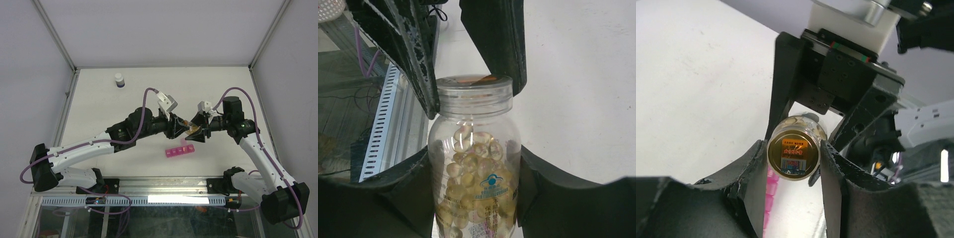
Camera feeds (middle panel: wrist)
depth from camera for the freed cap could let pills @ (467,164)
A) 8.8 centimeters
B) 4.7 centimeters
A)
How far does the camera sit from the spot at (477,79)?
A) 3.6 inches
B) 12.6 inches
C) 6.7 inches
A)
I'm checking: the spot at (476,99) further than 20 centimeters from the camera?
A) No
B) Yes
A)
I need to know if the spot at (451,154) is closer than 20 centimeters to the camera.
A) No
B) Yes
B)
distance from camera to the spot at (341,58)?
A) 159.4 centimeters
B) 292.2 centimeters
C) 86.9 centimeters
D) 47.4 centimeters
C)
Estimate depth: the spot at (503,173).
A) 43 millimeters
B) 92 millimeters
B)
